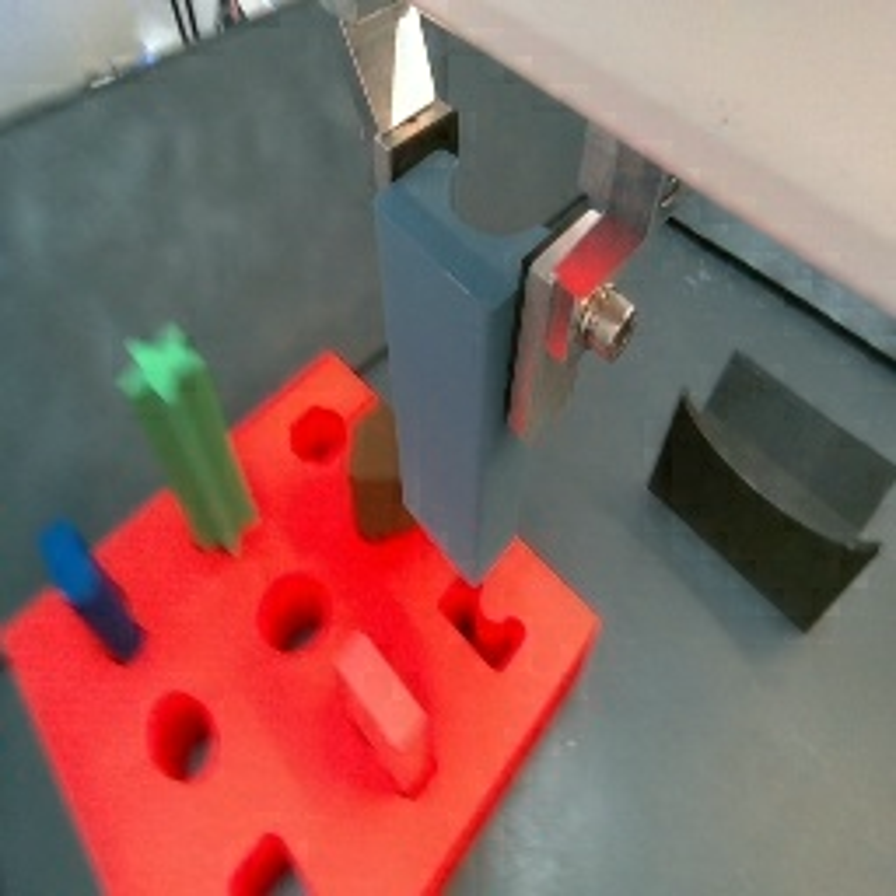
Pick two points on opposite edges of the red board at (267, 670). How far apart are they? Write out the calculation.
Real span ≈ 23.4 cm
Edge pixels: (124, 527), (456, 858)
Span in pixels = √((456 - 124)² + (858 - 527)²) = 469 px
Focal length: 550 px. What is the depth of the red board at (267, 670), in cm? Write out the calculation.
Distance = focal length · real span / span in pixels = 550 · 23.4 / 469 = 27.4 cm
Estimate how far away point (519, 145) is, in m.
0.52
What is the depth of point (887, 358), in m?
0.45
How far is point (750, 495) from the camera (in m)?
0.33
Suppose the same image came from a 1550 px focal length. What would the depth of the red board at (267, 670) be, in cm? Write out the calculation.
Distance = focal length · real span / span in pixels = 1550 · 23.4 / 469 = 77.3 cm
